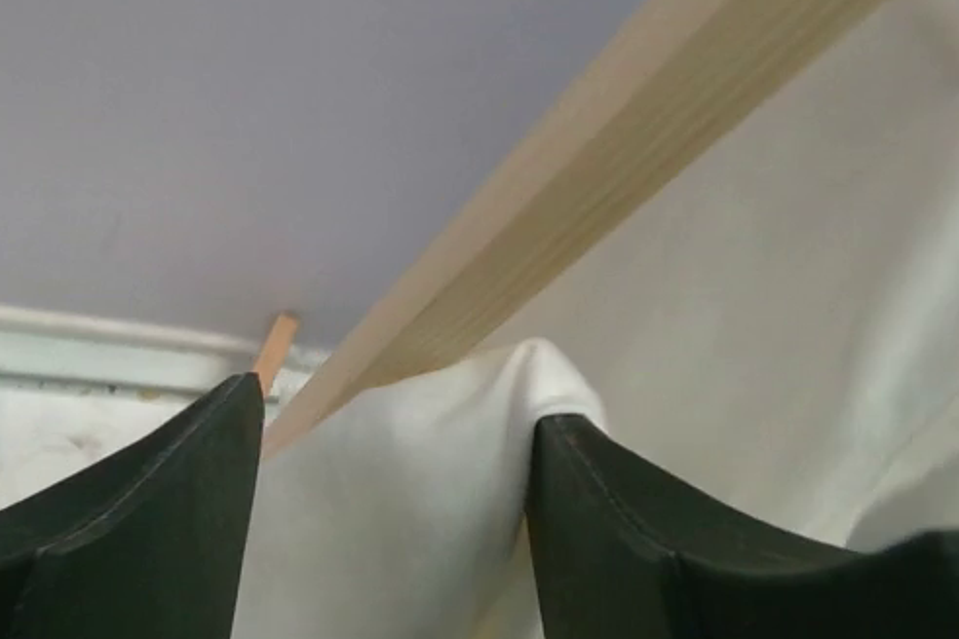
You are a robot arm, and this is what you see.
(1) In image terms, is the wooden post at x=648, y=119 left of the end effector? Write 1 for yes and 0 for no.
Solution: 0
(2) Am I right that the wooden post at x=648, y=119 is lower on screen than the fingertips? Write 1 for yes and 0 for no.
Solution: 0
